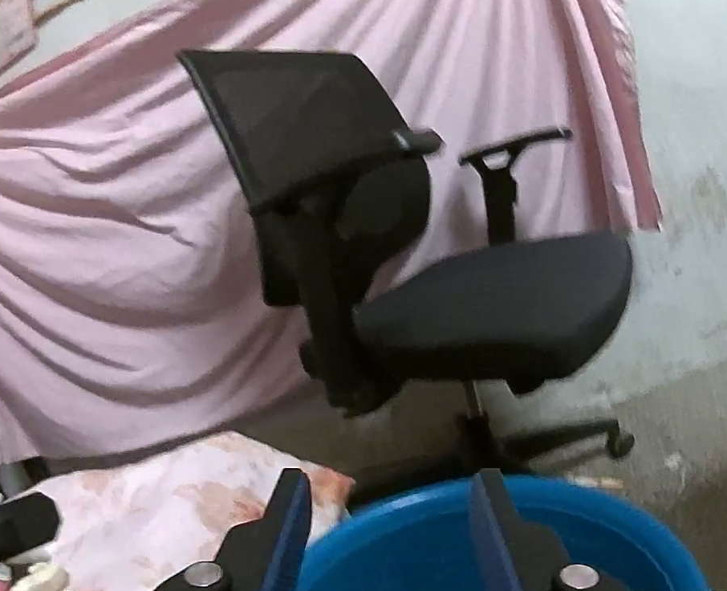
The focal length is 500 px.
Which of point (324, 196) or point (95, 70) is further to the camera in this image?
point (95, 70)

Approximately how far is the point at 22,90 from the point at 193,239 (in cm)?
64.3

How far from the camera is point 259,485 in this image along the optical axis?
35.4cm

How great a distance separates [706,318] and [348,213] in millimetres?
1015

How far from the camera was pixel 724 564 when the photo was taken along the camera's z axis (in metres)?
0.571

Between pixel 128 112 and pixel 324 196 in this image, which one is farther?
pixel 128 112

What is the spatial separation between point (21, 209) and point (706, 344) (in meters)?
1.838

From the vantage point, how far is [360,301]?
37.31 inches

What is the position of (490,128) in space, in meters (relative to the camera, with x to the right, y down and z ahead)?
(0.270, -0.366, 1.005)

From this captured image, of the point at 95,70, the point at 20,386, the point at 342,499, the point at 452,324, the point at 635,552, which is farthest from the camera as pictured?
the point at 20,386

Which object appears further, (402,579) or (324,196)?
(324,196)

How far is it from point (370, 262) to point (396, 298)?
0.671 feet

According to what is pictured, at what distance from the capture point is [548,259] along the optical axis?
2.260 feet

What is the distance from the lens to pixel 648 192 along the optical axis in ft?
2.941

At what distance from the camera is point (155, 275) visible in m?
1.040

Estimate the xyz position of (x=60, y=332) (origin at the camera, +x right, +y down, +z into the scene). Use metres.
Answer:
(-0.751, 0.071, 1.056)

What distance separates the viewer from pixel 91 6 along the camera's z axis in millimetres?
969

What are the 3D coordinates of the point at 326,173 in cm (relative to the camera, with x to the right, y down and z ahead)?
(-3.5, -11.7, 46.5)

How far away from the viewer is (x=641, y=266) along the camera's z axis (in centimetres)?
107.9

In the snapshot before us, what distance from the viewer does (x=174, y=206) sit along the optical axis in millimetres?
1029

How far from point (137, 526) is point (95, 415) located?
0.971m

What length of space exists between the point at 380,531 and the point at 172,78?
1.027 metres

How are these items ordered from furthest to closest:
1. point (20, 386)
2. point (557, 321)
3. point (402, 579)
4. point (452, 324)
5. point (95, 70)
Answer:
point (20, 386) → point (95, 70) → point (452, 324) → point (557, 321) → point (402, 579)
